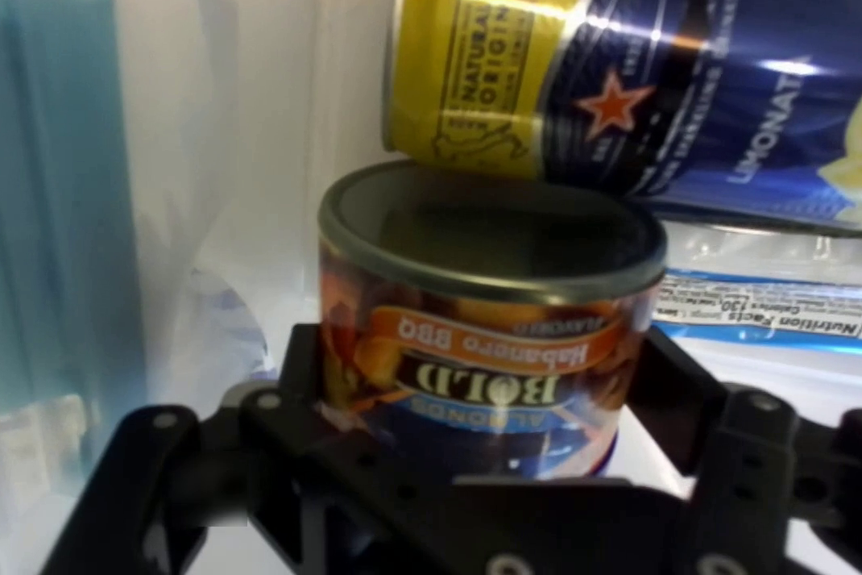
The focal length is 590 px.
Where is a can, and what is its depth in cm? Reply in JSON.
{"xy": [489, 273], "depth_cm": 10.6}
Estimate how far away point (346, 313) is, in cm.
12.2
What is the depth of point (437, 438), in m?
0.123
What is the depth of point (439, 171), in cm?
15.0
